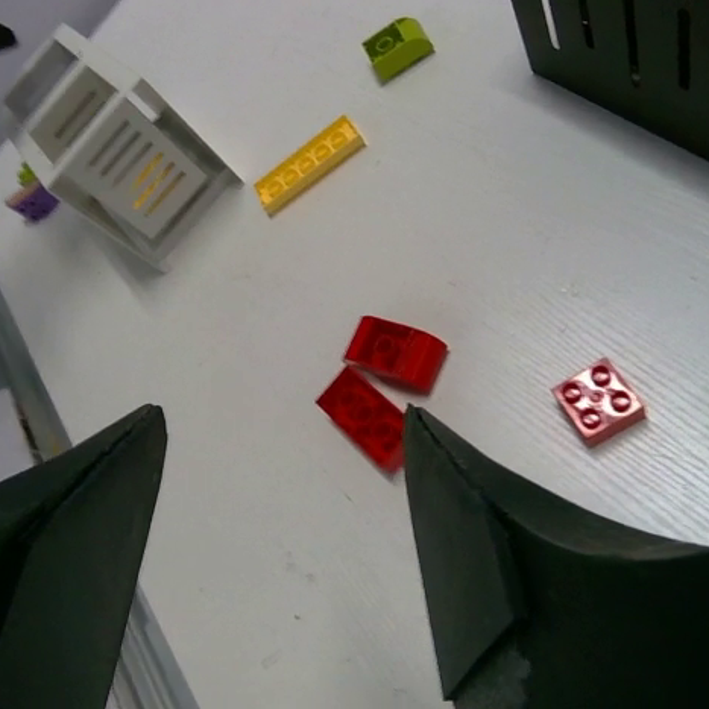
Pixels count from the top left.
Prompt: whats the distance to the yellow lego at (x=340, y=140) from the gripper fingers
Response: 36.9 cm

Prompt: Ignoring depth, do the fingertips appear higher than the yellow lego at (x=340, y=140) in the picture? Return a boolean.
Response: false

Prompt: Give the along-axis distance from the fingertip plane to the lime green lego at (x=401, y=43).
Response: 39.5 cm

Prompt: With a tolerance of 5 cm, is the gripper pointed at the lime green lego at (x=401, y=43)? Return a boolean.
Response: false

